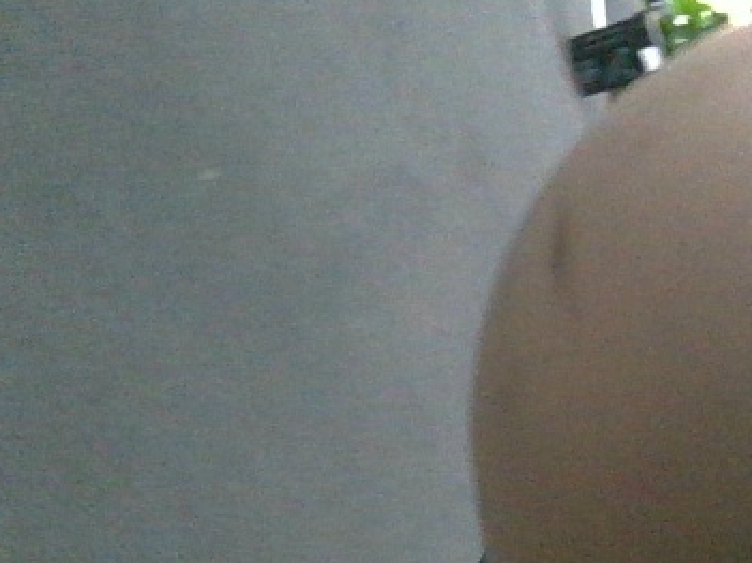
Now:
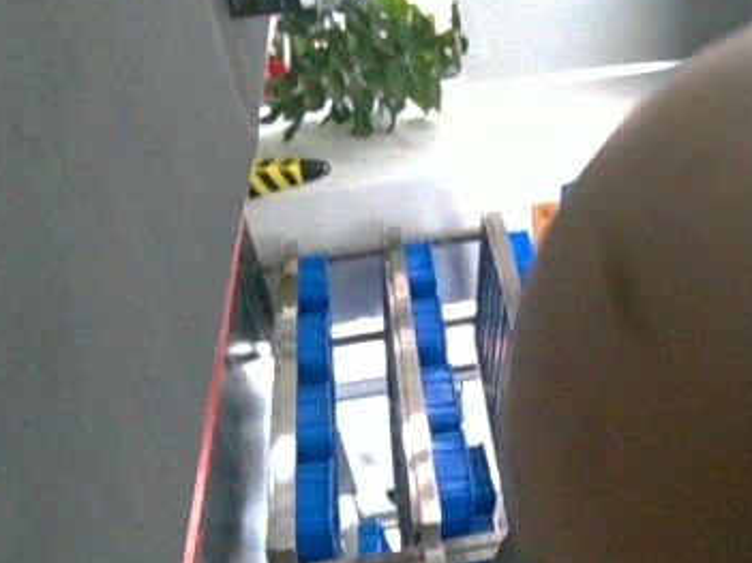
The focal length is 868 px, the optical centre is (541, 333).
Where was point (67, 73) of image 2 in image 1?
[511, 237]
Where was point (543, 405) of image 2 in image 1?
on the gripper
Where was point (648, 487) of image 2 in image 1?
on the gripper
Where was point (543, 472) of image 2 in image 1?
on the gripper
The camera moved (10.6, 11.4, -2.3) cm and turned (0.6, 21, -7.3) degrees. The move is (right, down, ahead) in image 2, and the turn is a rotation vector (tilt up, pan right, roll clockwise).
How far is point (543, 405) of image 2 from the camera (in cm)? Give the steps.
In image 1: it moves with the camera, so can't triangulate
Depth by eye ≈ 7.3 cm
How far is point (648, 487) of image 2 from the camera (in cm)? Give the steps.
In image 1: it moves with the camera, so can't triangulate
Depth by eye ≈ 6.5 cm
